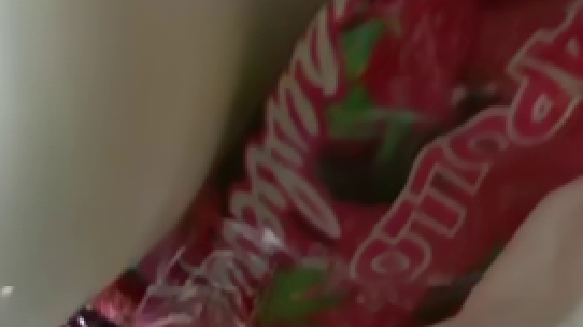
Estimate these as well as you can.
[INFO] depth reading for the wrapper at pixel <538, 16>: 70 mm
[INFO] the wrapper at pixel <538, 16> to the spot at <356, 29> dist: 19 mm
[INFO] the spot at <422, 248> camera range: 79 mm
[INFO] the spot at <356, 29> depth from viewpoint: 71 mm
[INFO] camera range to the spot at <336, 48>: 72 mm
